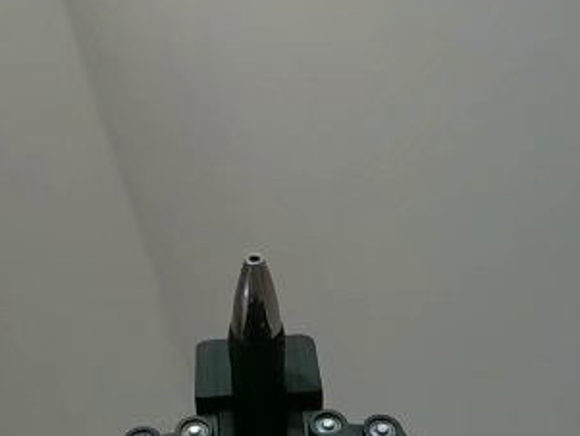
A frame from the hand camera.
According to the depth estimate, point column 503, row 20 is 15.0 in from the camera.
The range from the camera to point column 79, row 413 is 32.7 in.
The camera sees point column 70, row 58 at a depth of 31.9 in.
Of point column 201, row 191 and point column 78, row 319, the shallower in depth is point column 201, row 191.
